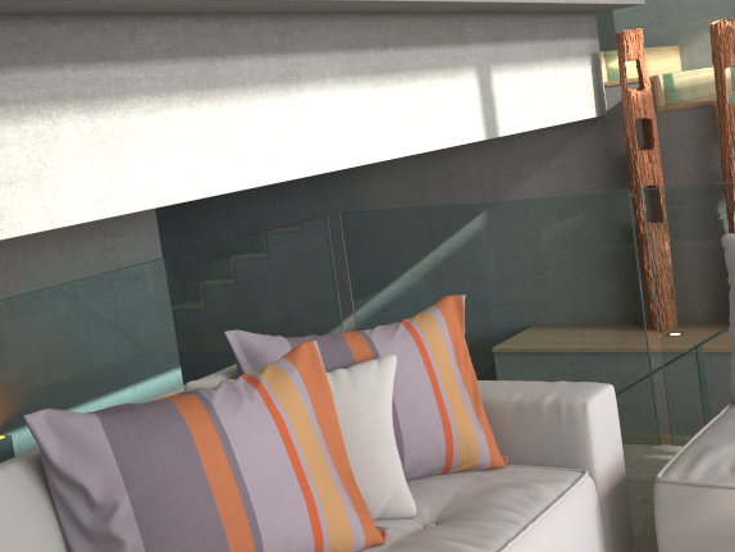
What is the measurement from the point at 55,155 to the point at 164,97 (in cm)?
46

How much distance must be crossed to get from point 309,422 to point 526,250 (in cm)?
202

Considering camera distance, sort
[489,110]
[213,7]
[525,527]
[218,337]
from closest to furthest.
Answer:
[525,527] < [213,7] < [218,337] < [489,110]

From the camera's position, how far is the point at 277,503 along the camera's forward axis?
2500 mm

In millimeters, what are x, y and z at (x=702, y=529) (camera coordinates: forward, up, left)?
(2781, -617, -817)

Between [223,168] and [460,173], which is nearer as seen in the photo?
[223,168]

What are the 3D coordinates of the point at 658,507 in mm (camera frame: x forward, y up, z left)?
(2839, -575, -726)

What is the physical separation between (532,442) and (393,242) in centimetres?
186

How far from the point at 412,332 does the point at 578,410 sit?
0.48 meters

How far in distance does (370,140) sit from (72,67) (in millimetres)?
1451

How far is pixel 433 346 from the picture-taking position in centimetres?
307

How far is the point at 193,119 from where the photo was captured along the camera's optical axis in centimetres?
352

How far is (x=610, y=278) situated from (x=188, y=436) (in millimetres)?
2255

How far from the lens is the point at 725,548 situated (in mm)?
2756

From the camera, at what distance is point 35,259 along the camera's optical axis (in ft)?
16.7

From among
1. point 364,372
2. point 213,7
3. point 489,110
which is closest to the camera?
point 364,372

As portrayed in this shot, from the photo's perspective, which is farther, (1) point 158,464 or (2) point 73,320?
(2) point 73,320

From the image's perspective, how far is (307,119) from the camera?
4.00m

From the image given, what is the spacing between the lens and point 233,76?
368 centimetres

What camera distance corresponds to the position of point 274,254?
4621mm

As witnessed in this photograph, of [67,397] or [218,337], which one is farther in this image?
[218,337]

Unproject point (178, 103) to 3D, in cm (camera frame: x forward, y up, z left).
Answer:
(347, 53, 58)

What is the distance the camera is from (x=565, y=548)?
279 centimetres
